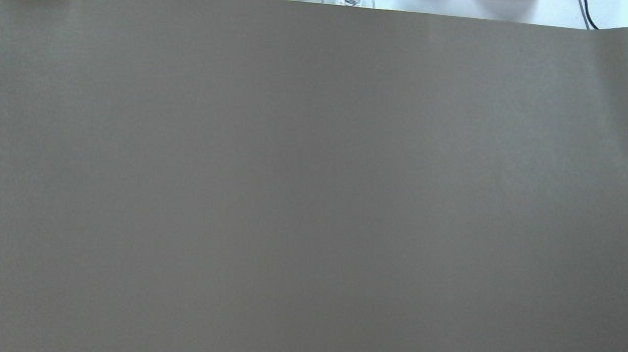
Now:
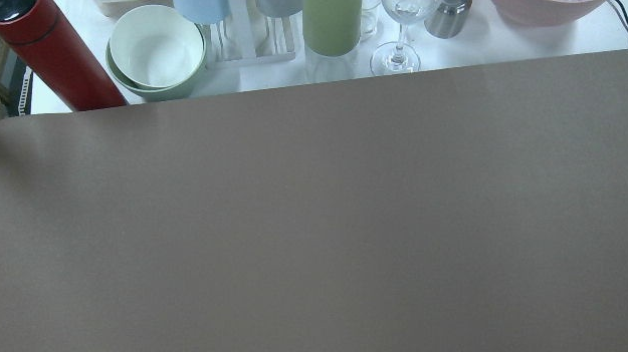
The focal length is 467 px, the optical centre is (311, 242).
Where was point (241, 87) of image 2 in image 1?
out of view
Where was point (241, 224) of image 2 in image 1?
[140, 128]
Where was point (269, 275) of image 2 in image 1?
[160, 186]
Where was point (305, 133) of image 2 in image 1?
[230, 47]
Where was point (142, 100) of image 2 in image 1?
out of view
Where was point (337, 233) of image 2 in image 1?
[242, 156]
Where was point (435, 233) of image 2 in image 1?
[344, 174]
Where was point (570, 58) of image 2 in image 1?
[515, 25]
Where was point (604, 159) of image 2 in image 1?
[528, 132]
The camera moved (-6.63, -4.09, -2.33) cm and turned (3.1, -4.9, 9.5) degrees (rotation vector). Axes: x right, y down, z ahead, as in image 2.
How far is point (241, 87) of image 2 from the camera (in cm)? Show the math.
In image 1: out of view, so can't triangulate
Depth by eye ≈ 64.3 cm
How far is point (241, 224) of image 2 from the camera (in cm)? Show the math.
In image 1: (140, 128)
Lens distortion: small
With the camera's turn undone = (140, 128) rotated by (-3.1, 4.9, -9.5) degrees = (172, 182)
Disparity in x = 172 − 241 = -69 px
Pixels from centre = 172 − 311 = -139 px
Depth = (focal length × move right − pixels from centre × move ahead) / disparity = (467 × (-6.63) − (-139) × (-2.33)) / (-69) = (-3096.21 − 323.87) / (-69) = -3420.08 / (-69) = 49.6 cm
